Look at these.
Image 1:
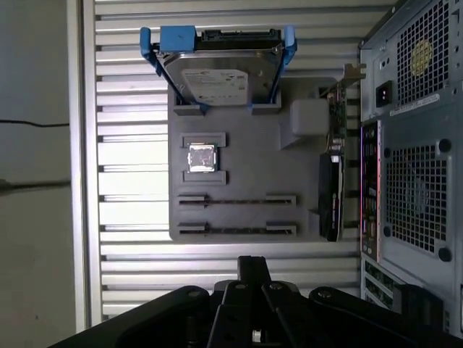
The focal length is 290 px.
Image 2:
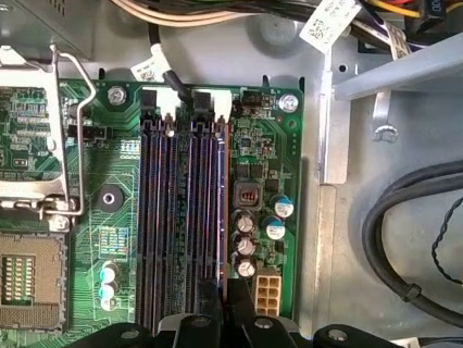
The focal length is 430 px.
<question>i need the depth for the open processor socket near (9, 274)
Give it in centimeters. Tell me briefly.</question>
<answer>Maybe 18 cm.</answer>
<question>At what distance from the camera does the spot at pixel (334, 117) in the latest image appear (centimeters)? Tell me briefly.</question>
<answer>19 cm, roughly.</answer>
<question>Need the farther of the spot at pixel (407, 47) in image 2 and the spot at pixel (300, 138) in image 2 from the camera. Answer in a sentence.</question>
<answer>I think the spot at pixel (300, 138) in image 2.</answer>
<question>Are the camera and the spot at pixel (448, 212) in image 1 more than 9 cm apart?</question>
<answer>yep</answer>
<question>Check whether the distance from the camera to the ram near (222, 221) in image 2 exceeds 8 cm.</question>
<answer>yep</answer>
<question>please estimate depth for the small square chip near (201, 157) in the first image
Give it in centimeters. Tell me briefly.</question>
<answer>Looks like 35 cm.</answer>
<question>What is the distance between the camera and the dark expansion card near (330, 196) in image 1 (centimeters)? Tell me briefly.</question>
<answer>29 cm, roughly.</answer>
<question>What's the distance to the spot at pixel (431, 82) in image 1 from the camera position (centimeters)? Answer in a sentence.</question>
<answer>I'd say 25 cm.</answer>
